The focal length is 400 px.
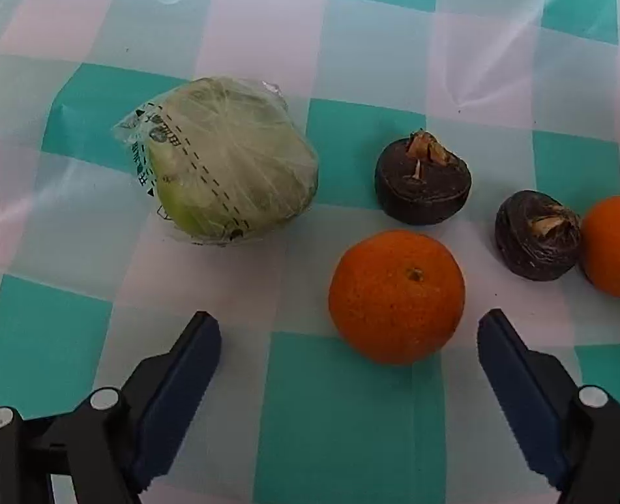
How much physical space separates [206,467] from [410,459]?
0.198 feet

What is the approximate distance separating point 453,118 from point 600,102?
89mm

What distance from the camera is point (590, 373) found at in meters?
0.121

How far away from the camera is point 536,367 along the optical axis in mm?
79

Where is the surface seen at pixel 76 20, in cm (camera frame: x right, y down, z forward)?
(-12.3, -11.2, 15.4)

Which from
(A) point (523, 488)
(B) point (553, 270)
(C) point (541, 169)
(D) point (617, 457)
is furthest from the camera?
(C) point (541, 169)

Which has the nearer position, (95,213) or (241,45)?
(95,213)

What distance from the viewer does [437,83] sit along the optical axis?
17.9cm

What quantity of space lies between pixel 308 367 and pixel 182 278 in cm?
5.4

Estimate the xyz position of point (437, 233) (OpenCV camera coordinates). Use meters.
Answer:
(0.051, -0.007, 0.155)

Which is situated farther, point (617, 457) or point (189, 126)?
point (189, 126)

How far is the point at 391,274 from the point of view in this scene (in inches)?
4.27

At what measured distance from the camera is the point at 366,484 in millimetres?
104

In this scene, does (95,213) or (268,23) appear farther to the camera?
(268,23)

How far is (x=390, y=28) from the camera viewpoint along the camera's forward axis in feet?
0.571

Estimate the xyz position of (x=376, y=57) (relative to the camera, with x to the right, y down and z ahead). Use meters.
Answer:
(0.031, -0.094, 0.177)

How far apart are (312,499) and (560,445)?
71mm

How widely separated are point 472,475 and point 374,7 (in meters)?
0.205

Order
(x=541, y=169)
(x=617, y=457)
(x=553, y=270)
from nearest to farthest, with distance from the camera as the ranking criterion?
1. (x=617, y=457)
2. (x=553, y=270)
3. (x=541, y=169)

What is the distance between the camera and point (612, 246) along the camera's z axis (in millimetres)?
126

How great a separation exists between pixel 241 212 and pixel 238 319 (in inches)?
1.45

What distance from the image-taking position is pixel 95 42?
0.158 metres

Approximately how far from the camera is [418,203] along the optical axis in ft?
0.474
